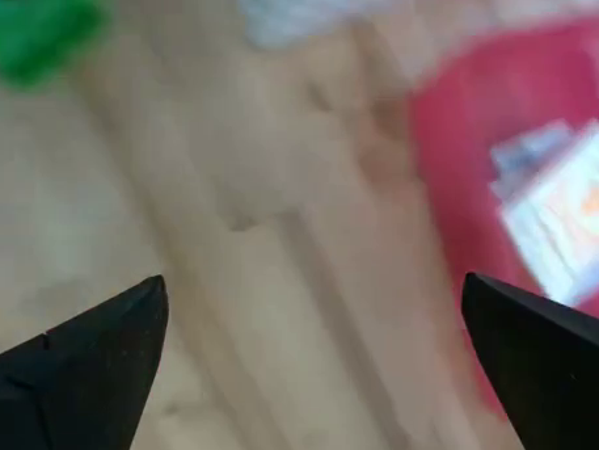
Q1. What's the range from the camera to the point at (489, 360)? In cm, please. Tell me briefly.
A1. Looks like 9.7 centimetres.

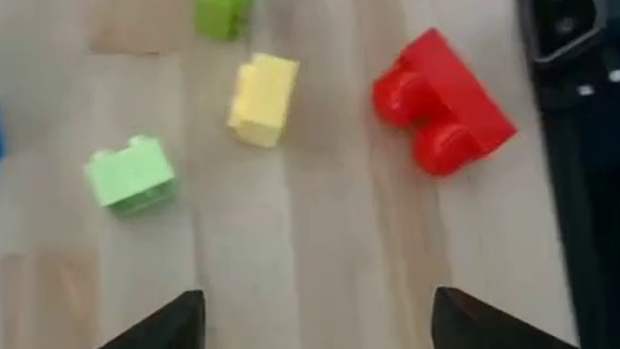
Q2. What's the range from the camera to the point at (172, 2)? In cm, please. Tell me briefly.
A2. Looks like 26.4 centimetres.

